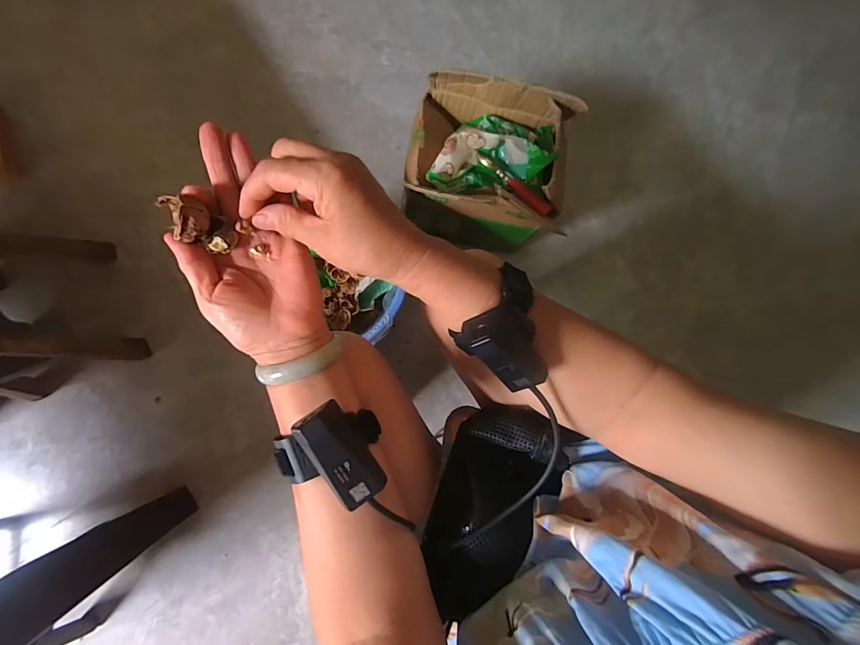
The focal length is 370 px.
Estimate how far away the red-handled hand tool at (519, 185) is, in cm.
64.1
